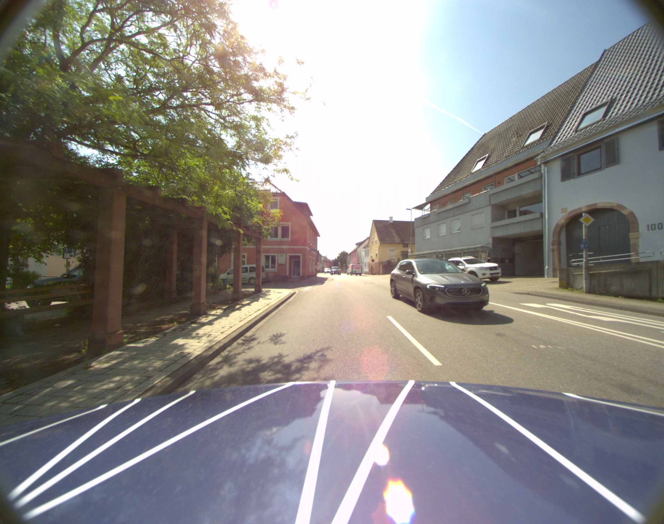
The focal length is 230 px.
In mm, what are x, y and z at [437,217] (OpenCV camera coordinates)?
(10905, -4936, 24419)

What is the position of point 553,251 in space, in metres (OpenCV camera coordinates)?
(13.41, -0.81, 14.19)

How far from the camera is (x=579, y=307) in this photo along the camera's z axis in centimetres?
827

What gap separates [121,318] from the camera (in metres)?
6.44

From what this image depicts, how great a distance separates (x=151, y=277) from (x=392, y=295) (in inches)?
353

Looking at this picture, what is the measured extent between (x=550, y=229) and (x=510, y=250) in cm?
454

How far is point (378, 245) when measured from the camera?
134ft

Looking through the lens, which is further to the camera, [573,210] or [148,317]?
[573,210]

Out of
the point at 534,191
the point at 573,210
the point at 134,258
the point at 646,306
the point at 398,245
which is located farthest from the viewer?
the point at 398,245

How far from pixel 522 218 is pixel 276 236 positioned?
19318mm

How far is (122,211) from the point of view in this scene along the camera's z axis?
567cm

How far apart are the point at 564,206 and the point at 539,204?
10.4 ft

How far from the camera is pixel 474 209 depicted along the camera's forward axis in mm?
20164

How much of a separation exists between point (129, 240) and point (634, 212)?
20906 mm

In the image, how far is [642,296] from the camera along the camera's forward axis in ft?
26.8

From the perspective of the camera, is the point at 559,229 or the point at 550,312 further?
the point at 559,229

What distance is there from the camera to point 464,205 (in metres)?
21.2

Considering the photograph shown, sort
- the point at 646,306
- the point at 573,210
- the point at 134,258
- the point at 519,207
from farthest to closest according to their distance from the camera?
the point at 519,207 > the point at 573,210 > the point at 646,306 > the point at 134,258

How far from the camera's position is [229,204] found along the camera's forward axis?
5001mm

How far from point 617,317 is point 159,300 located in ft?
47.5

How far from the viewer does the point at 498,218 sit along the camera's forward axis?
18615 mm

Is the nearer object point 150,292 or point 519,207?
point 150,292

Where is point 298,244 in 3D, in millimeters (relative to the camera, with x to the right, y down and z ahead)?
(-3322, -1892, 21927)
